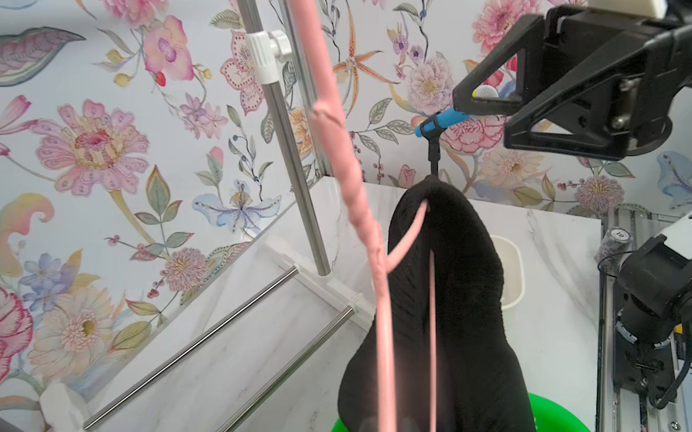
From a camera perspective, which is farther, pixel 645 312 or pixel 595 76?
pixel 645 312

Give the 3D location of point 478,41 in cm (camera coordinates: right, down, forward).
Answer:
(26.5, -32.1, 68.4)

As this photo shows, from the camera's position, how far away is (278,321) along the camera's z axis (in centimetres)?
62.8

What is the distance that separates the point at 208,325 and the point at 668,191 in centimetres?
91.5

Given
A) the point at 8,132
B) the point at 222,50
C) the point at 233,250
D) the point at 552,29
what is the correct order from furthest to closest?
1. the point at 233,250
2. the point at 222,50
3. the point at 8,132
4. the point at 552,29

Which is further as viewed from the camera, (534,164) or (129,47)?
(534,164)

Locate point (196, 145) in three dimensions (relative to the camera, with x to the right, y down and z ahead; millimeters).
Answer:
(-286, -126, 744)

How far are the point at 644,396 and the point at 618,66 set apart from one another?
44.7cm

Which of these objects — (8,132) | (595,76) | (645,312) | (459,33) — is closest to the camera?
(595,76)

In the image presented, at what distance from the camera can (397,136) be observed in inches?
35.37

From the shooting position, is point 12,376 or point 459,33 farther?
point 459,33

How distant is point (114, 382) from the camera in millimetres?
598

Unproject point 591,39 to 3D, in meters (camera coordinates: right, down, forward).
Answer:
(0.150, -0.101, 0.202)

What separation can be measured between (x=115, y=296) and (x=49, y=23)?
1.264 ft

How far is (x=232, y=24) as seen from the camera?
2.528ft

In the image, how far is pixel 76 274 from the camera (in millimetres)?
601

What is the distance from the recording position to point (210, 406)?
20.68 inches

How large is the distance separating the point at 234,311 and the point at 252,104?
0.444 meters

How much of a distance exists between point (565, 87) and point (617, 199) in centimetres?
68.0

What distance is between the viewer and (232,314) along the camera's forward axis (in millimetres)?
630

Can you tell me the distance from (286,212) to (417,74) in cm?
43.8

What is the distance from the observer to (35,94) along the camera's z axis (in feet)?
1.769

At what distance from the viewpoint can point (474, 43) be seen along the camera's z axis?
0.692 meters
